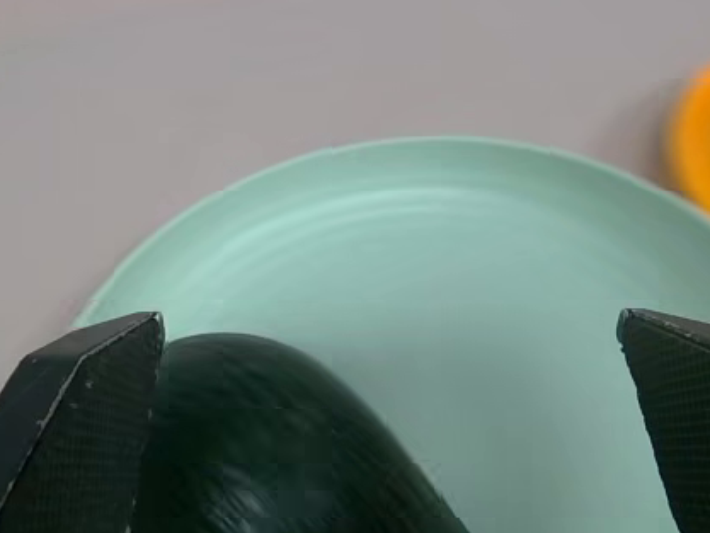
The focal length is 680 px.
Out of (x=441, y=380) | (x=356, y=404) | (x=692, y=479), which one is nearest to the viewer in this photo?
(x=692, y=479)

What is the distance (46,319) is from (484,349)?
0.486 feet

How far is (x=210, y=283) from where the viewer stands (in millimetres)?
224

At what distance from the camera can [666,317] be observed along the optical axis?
97 millimetres

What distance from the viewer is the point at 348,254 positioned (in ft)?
0.771

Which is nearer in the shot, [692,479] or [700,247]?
[692,479]

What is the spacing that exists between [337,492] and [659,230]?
13.9 centimetres

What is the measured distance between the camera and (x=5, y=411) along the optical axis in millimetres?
66

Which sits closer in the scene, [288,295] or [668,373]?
[668,373]

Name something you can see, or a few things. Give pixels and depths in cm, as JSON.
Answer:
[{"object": "dark green avocado", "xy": [298, 520], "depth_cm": 12.3}]

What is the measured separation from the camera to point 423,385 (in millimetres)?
193

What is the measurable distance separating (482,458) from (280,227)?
109mm

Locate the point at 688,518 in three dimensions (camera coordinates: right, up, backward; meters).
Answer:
(0.043, -0.032, -0.086)

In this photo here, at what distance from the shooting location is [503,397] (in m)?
0.187

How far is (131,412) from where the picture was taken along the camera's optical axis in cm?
8.8

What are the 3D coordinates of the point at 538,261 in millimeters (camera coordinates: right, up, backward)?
(60, 1, -222)

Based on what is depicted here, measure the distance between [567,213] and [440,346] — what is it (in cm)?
6.7

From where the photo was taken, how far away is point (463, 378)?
0.193 metres
